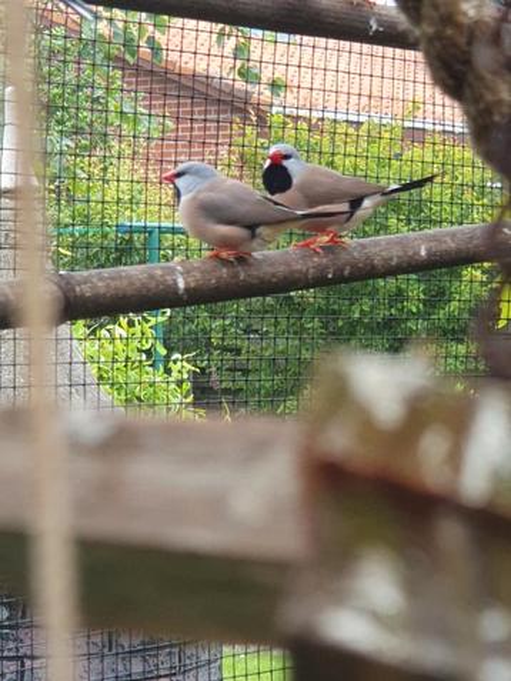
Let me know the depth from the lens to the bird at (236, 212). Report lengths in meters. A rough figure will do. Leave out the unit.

1.3

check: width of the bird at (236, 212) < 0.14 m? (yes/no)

Yes.

